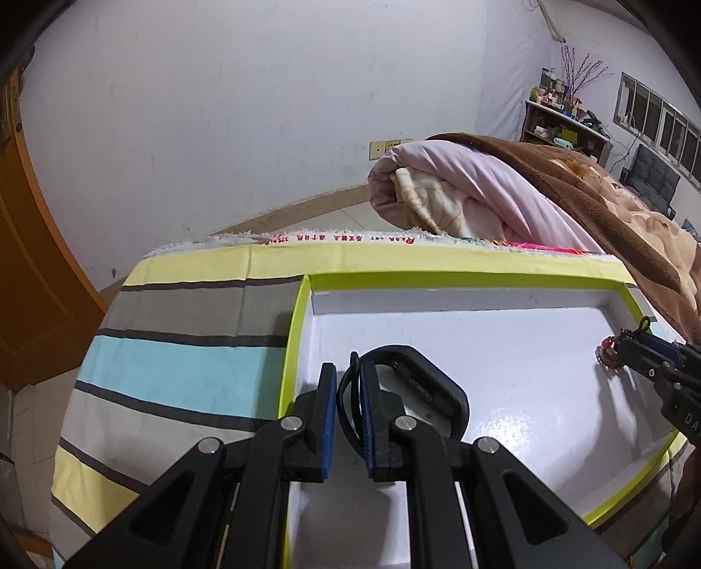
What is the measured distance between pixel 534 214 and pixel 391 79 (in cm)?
100.3

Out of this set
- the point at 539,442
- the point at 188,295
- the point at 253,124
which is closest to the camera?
the point at 539,442

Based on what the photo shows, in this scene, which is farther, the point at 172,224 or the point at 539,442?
the point at 172,224

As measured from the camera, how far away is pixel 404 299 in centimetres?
15.9

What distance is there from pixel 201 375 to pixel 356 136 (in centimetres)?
116.0

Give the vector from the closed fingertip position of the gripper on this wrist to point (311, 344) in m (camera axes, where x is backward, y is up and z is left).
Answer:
(-0.020, 0.010, 0.020)

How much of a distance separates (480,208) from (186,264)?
42.3 centimetres

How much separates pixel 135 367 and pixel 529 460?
0.811 feet

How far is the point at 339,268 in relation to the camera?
7.67 inches

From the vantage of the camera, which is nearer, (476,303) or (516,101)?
(476,303)

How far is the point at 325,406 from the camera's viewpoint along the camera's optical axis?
89mm

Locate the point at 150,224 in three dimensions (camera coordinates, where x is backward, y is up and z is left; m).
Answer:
(-0.798, 0.290, 0.747)

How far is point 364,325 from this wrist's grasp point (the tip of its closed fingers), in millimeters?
38

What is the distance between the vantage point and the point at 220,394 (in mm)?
132

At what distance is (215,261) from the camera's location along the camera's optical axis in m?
0.205

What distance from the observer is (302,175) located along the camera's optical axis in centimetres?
102.2

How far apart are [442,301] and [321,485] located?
0.125 m

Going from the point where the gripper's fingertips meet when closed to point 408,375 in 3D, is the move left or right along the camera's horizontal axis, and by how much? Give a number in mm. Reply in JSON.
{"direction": "right", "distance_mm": 31}

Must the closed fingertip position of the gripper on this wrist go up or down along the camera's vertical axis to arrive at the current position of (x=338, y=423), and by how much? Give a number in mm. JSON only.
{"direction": "down", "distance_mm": 25}

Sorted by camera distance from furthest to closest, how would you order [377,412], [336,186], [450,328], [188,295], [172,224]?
[336,186] → [172,224] → [188,295] → [450,328] → [377,412]

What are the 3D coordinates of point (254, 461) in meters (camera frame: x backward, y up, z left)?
(-0.060, -0.043, 0.025)

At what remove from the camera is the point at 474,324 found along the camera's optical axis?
160 millimetres

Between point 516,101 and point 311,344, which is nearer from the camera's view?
point 311,344

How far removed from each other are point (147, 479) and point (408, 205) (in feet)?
1.641

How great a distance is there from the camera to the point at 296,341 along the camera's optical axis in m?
0.124

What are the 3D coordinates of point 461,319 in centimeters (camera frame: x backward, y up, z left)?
(-16.3, -1.2, -7.4)

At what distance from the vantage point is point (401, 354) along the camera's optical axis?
5.13 inches
